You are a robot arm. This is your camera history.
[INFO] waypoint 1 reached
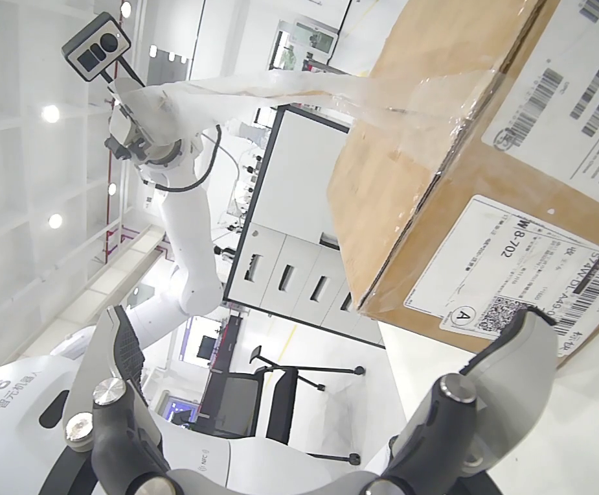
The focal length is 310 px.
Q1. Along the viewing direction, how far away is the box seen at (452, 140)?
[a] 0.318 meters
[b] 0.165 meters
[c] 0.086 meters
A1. [b] 0.165 meters

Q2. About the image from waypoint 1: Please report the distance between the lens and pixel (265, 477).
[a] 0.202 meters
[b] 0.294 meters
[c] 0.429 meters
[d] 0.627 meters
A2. [c] 0.429 meters

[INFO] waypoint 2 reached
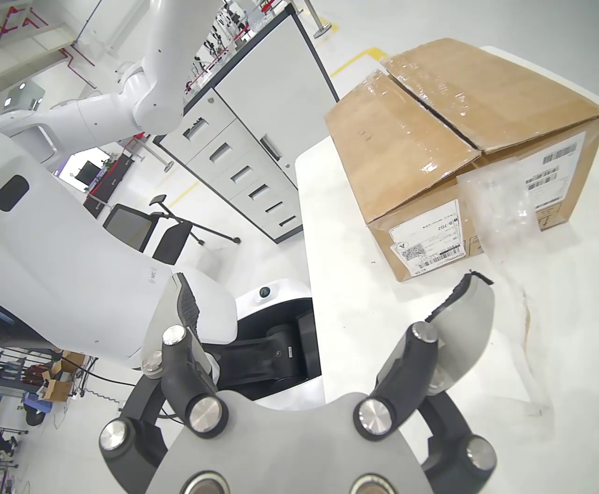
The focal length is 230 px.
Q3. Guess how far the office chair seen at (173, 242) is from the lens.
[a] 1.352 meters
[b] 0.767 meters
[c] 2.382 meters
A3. [a] 1.352 meters

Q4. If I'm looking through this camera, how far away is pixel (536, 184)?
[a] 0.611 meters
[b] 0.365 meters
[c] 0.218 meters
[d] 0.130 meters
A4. [c] 0.218 meters

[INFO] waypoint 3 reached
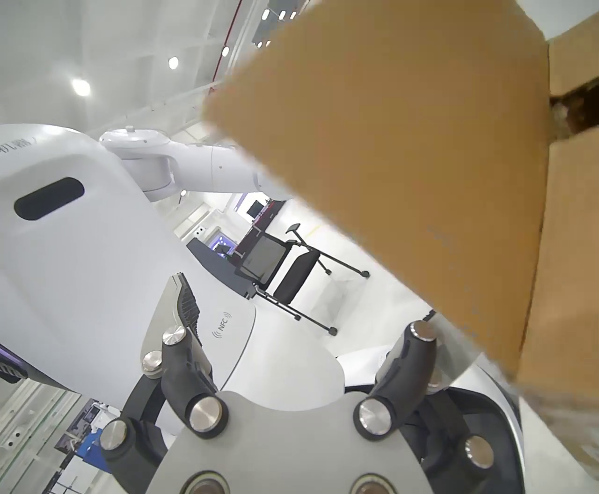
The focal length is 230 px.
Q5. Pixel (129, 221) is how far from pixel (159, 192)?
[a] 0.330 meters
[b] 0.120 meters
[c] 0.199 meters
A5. [c] 0.199 meters

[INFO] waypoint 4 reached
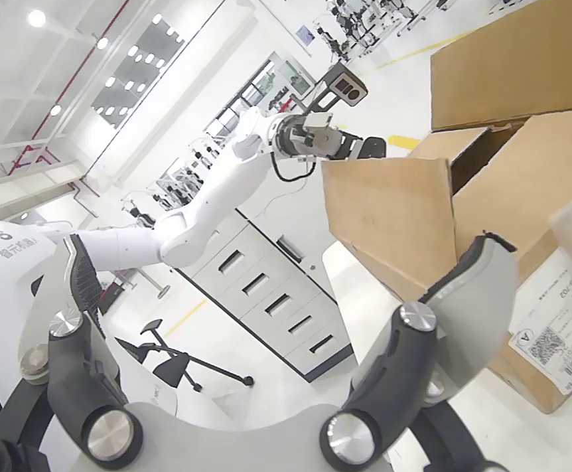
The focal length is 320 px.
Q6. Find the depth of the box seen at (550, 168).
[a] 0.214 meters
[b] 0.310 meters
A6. [b] 0.310 meters

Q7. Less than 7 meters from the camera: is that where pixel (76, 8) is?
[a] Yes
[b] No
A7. [a] Yes

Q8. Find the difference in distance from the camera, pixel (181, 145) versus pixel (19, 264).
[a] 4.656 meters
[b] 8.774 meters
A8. [a] 4.656 meters

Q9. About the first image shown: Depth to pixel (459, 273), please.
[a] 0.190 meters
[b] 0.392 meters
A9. [a] 0.190 meters

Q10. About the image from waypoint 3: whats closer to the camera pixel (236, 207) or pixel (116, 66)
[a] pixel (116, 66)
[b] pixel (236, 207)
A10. [a] pixel (116, 66)

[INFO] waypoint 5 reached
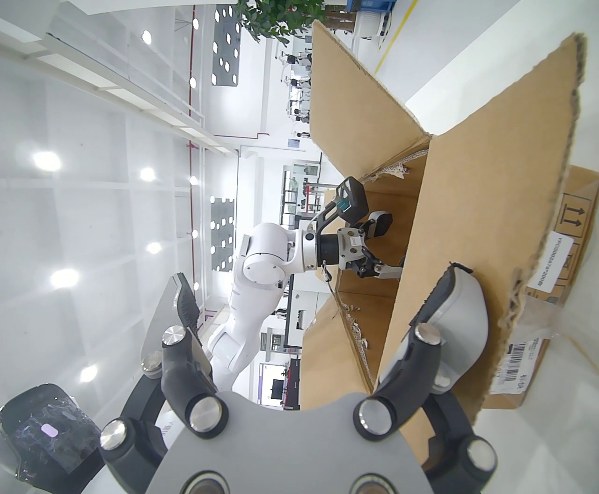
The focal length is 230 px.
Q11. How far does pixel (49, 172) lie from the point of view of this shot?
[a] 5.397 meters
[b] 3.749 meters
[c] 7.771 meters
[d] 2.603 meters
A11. [d] 2.603 meters

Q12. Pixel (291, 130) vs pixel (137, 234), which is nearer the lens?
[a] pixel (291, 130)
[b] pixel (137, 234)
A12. [b] pixel (137, 234)

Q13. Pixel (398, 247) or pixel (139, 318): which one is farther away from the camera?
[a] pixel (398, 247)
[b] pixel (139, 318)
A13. [b] pixel (139, 318)

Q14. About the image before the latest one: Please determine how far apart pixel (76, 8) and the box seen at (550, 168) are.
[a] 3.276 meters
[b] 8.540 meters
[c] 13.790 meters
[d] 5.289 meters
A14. [d] 5.289 meters

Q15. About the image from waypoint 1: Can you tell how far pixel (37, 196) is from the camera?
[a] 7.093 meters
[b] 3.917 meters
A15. [b] 3.917 meters

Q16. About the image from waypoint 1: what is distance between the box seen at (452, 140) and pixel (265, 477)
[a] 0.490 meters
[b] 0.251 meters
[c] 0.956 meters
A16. [a] 0.490 meters

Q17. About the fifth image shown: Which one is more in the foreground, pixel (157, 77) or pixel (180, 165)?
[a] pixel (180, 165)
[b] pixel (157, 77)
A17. [b] pixel (157, 77)

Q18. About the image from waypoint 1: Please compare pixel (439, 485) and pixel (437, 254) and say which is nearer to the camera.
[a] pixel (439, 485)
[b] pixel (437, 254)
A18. [a] pixel (439, 485)

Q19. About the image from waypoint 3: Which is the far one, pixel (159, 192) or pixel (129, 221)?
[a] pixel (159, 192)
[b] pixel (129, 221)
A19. [a] pixel (159, 192)

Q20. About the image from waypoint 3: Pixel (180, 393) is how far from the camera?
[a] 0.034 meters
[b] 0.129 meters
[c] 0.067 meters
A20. [c] 0.067 meters

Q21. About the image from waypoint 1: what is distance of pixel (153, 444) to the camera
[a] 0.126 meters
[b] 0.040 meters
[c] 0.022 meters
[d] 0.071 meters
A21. [d] 0.071 meters

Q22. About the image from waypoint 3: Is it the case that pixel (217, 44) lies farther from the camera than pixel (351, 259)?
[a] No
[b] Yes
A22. [b] Yes

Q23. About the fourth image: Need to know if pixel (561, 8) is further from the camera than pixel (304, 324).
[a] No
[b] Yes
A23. [a] No

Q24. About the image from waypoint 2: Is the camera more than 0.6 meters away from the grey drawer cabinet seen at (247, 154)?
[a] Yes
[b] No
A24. [a] Yes

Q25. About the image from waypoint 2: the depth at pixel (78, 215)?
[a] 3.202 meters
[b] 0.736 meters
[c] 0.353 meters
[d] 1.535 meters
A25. [c] 0.353 meters

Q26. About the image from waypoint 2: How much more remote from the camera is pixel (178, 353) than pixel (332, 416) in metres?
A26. 0.020 meters.

